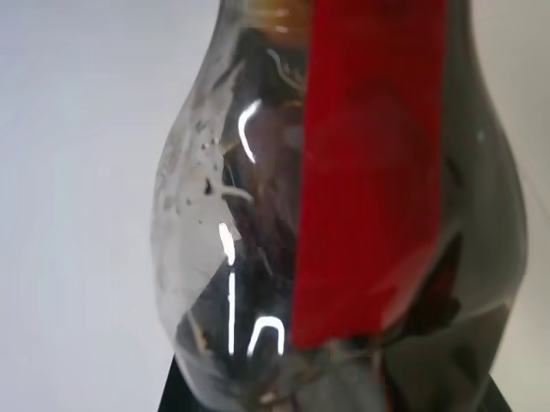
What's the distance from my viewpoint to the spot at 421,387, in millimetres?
It's 66 millimetres away.
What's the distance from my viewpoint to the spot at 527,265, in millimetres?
It's 220 millimetres away.
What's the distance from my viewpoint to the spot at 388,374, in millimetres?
It's 62 millimetres away.
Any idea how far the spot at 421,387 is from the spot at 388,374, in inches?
Best guess: 0.4 inches.
